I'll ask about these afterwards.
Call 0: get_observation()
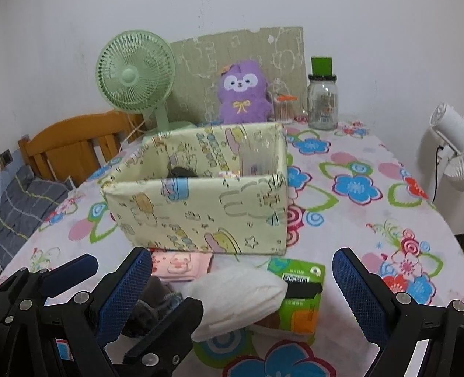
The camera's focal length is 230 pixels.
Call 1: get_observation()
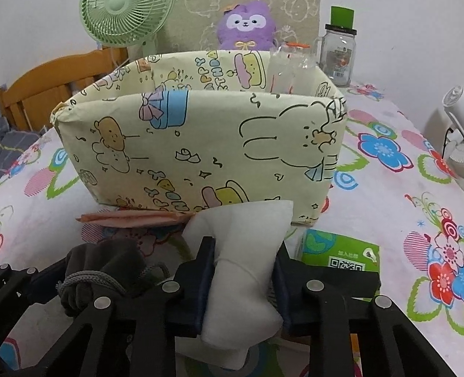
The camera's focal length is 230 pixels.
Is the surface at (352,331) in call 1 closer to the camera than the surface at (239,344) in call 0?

yes

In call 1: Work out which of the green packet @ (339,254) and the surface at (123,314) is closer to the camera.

the surface at (123,314)

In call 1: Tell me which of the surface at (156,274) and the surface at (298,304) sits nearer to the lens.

the surface at (298,304)

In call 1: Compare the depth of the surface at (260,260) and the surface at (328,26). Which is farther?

the surface at (328,26)

